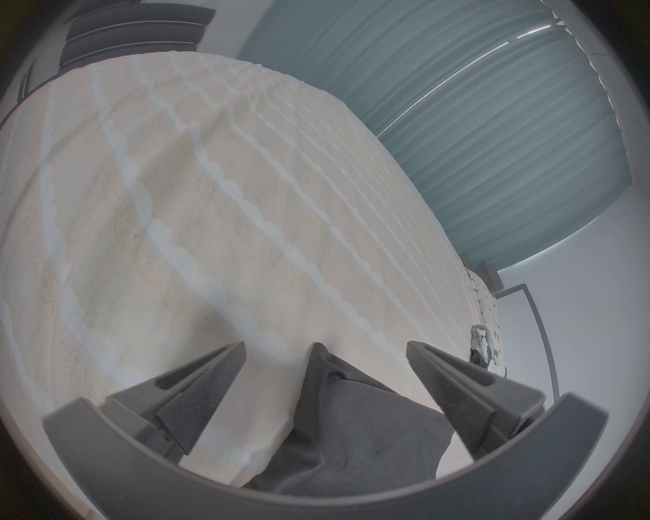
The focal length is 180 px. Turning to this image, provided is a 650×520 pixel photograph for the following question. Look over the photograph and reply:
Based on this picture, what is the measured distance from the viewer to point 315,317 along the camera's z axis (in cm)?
15.2

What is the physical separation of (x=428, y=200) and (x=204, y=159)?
5.165 feet

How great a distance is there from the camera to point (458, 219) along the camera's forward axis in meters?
1.264

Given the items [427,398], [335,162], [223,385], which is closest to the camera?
[223,385]

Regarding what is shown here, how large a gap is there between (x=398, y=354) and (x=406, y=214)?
424 millimetres

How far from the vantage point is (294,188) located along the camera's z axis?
0.203 meters

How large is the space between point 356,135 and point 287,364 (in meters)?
0.715

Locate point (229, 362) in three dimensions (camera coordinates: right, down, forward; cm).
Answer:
(-4.7, 5.0, 7.3)

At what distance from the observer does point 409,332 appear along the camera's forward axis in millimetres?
247

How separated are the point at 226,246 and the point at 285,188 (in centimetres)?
10.5

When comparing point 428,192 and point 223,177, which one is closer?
point 223,177

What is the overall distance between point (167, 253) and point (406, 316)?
30.2cm

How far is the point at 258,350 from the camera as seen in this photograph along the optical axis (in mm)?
109

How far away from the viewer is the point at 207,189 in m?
0.127

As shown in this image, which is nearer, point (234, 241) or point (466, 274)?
point (234, 241)

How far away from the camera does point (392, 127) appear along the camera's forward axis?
1.065 meters

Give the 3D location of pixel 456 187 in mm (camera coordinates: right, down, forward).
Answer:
(1050, -578, 1127)

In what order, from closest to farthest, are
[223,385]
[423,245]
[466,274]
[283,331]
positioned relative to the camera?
[223,385], [283,331], [423,245], [466,274]

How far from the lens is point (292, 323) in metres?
0.136

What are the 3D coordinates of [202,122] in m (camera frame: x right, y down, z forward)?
(-0.140, -0.158, 0.143)

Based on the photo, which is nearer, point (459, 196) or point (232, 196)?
point (232, 196)

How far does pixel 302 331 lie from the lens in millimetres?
138

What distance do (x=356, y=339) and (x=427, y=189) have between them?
1.492 meters
